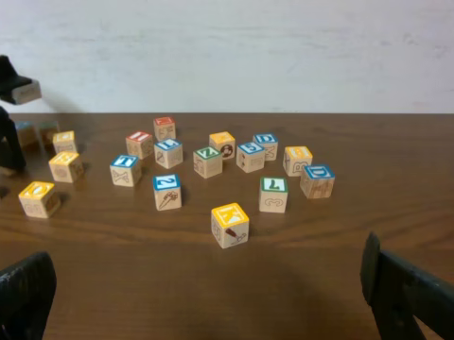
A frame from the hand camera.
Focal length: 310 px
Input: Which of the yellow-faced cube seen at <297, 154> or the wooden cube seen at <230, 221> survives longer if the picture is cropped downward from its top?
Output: The wooden cube.
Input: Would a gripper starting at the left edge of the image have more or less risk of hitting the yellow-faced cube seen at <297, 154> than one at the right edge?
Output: Less.
